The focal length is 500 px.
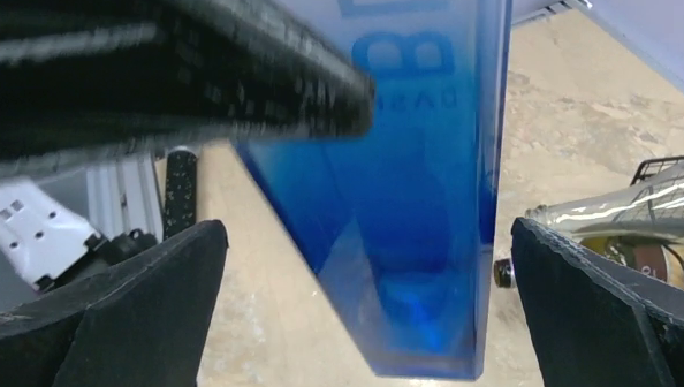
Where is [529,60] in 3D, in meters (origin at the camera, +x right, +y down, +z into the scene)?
(0.283, -0.201, 0.732)

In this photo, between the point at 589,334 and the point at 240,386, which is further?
the point at 240,386

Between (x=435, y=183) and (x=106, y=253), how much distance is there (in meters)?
0.42

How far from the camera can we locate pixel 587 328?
0.345 feet

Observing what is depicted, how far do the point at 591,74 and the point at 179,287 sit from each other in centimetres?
73.6

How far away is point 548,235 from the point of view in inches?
5.30

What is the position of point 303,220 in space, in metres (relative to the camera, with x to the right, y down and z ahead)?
(-0.010, 0.007, 0.134)

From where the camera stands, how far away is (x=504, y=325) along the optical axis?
20.09 inches

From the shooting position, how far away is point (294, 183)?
121 millimetres

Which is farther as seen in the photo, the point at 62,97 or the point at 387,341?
the point at 387,341

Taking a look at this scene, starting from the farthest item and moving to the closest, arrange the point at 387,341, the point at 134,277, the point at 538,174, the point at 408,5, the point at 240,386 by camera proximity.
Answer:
the point at 538,174, the point at 240,386, the point at 387,341, the point at 134,277, the point at 408,5

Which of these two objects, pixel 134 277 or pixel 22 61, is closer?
pixel 22 61

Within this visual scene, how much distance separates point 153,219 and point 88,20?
618mm

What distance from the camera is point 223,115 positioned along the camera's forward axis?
0.09 m

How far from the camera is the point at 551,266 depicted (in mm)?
122

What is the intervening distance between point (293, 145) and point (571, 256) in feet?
0.23

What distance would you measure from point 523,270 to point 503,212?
1.538 ft

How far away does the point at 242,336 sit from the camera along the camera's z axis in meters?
0.55

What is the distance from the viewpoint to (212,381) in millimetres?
527

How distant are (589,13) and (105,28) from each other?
34.55 inches

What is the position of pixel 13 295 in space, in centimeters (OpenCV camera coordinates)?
(-38.6, 11.9, 61.2)

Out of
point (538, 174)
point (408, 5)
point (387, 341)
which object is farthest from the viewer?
point (538, 174)

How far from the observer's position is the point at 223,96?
83mm
